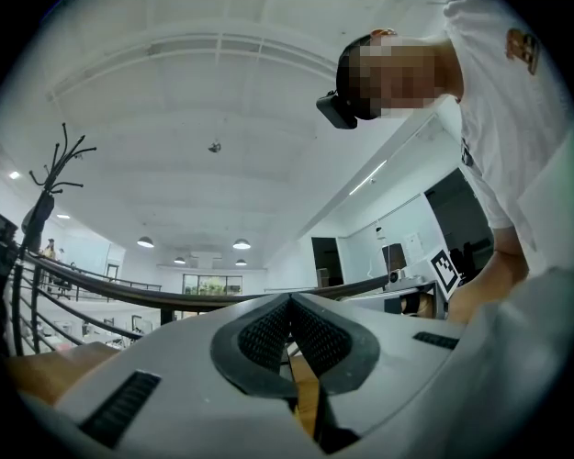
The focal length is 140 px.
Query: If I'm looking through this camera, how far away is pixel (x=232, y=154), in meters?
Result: It's about 3.11 meters away.
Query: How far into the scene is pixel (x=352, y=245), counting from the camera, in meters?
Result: Somewhere near 4.85 meters.
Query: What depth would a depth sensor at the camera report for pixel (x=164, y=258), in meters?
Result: The depth is 6.43 meters.
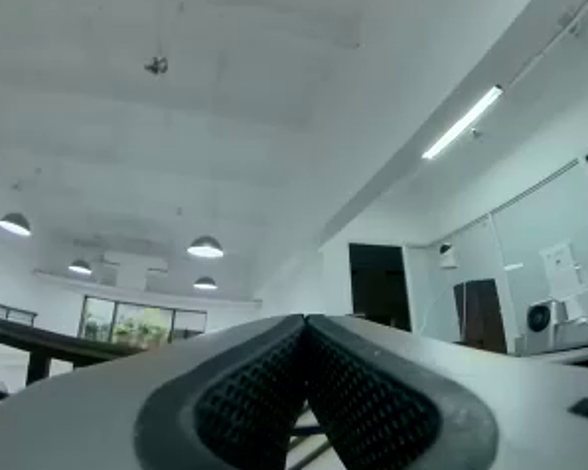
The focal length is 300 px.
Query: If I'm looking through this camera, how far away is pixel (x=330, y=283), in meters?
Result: It's about 4.62 meters away.
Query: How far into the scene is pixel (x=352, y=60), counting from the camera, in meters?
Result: Somewhere near 3.02 meters.
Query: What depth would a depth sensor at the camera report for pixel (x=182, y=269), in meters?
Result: The depth is 8.73 meters.
